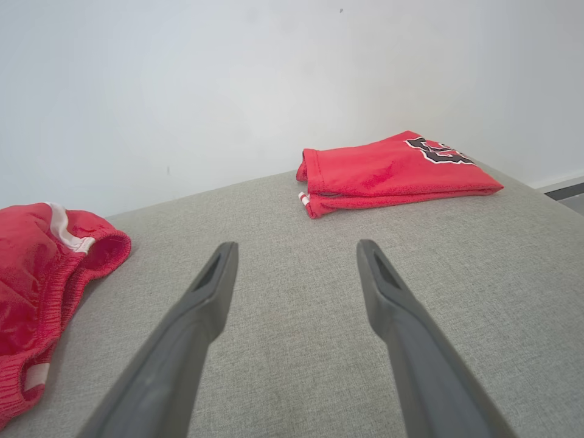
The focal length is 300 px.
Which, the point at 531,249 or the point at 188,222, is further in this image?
the point at 188,222

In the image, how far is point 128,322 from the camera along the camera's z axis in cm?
24.4

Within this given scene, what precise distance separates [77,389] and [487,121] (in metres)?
0.81

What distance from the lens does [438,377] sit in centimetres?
5.8

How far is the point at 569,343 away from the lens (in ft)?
0.54

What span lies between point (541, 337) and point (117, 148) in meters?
0.67

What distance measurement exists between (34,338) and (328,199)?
279 mm

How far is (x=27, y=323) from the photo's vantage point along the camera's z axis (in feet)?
0.73

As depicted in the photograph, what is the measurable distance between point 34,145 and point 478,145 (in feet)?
2.97

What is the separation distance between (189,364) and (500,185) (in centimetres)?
35.0

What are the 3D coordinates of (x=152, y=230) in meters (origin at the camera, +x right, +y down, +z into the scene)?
(-0.172, 0.014, 0.373)

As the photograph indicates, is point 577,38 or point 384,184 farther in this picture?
point 577,38

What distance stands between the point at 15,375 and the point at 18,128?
53.5 centimetres

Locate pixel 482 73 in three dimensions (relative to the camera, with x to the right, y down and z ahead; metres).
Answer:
(0.393, -0.302, 0.601)

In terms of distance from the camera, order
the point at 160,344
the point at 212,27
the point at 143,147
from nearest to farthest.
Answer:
the point at 160,344
the point at 212,27
the point at 143,147

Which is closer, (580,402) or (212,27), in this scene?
(580,402)

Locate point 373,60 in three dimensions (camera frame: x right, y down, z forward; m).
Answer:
(0.154, -0.298, 0.566)

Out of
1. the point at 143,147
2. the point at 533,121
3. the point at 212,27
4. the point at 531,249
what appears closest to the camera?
the point at 531,249

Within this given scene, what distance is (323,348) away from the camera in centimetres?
19.5

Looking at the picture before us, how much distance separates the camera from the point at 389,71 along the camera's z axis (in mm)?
579

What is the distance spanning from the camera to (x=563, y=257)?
0.22 meters

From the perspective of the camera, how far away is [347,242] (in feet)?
0.92

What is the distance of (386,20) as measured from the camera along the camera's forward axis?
539 millimetres
